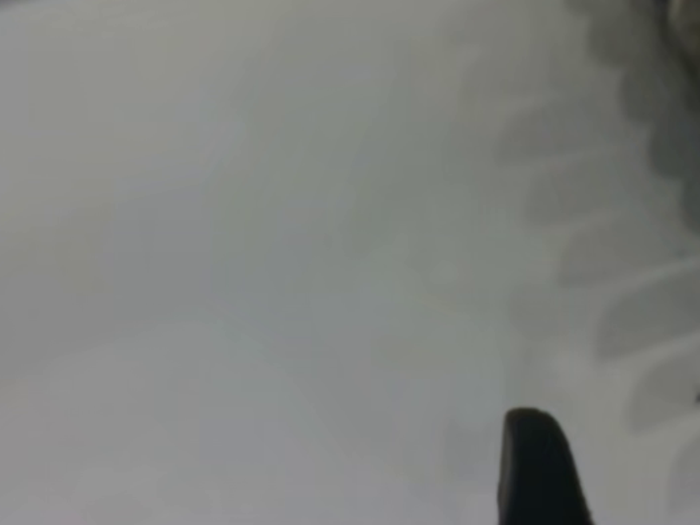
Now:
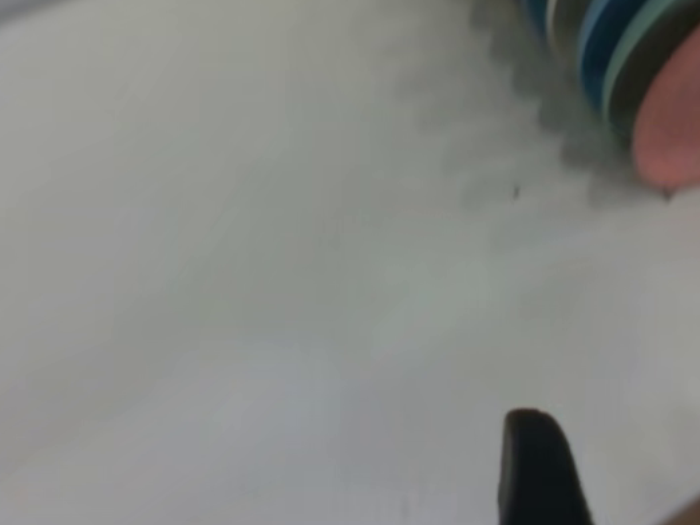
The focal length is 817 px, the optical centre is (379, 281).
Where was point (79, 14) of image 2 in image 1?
[50, 39]
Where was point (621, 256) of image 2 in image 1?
out of view
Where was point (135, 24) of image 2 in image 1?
[142, 67]
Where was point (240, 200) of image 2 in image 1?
[308, 386]
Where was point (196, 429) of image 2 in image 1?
out of view
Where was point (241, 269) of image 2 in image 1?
[312, 514]
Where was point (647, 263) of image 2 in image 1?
out of view
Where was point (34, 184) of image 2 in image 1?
out of view
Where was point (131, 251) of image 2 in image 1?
[134, 479]
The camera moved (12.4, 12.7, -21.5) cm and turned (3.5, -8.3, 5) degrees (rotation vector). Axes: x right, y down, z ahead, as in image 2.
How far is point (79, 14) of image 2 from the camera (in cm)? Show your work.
In image 1: (50, 39)
Lens distortion: small
With the camera's turn undone = (50, 39) rotated by (-3.5, 8.3, -5) degrees = (168, 125)
Disparity in y = 125 - 14 = 111 px
Pixels from centre = 125 - 281 = -156 px
Depth = (focal length · move down - pixels from centre · move ahead) / disparity = (817 · 12.7 - (-156) · (-21.5)) / 111 = (10375.9 - 3354) / 111 = 7021.9 / 111 = 63.3 cm
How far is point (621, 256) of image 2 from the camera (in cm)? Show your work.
In image 1: out of view, so can't triangulate
Depth by eye ≈ 58.5 cm
